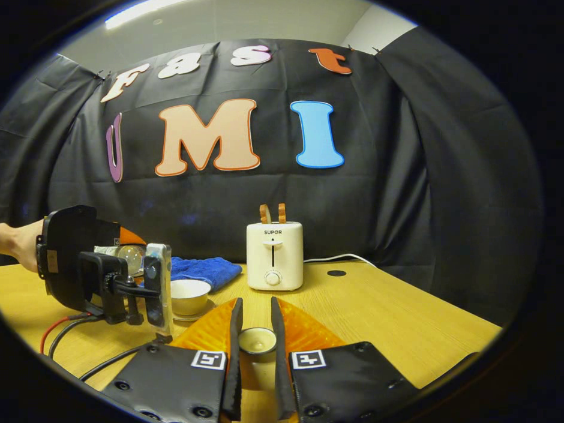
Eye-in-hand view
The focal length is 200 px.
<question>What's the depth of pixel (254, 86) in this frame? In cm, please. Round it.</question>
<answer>62 centimeters</answer>
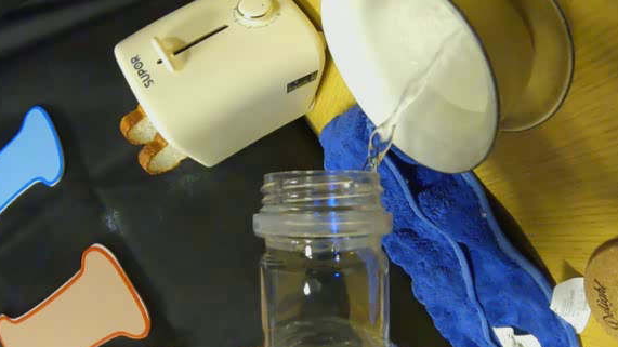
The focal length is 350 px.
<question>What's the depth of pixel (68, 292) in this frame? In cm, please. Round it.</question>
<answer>37 centimeters</answer>
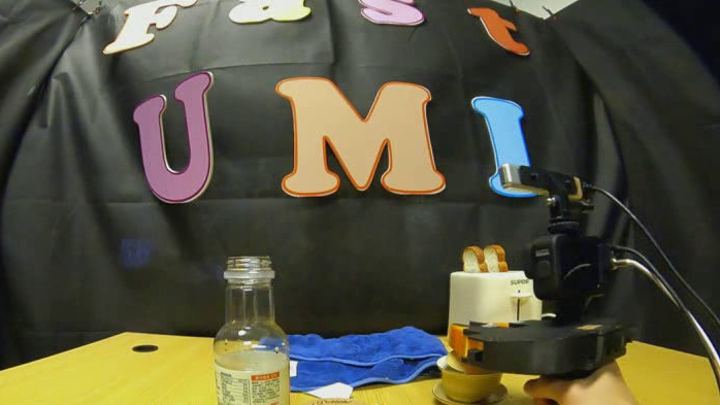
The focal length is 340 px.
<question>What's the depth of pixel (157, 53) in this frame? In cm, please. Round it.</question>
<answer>69 centimeters</answer>
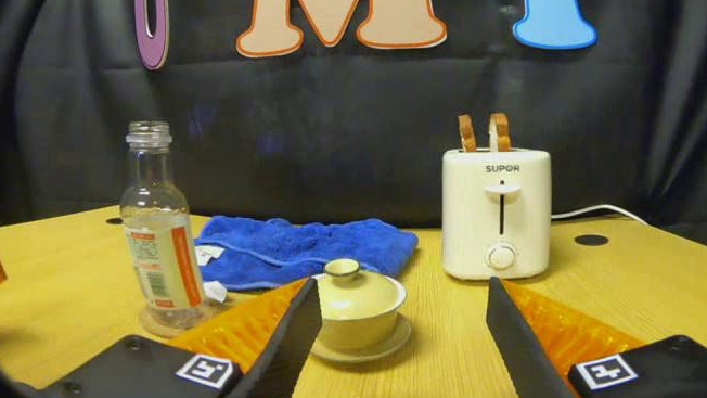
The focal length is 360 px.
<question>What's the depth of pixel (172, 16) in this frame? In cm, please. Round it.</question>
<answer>57 centimeters</answer>
